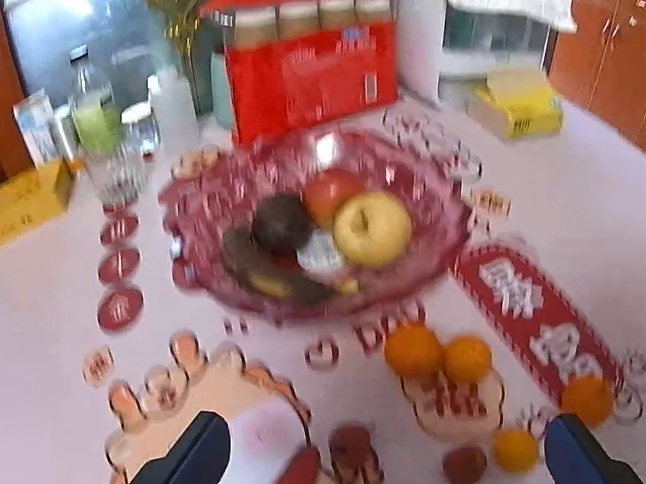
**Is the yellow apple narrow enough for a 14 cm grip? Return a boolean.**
true

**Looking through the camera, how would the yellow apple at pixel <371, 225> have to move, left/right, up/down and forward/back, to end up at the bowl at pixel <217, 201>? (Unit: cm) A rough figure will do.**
left 16 cm, up 4 cm, forward 4 cm

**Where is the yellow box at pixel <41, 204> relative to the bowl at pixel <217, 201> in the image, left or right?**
left

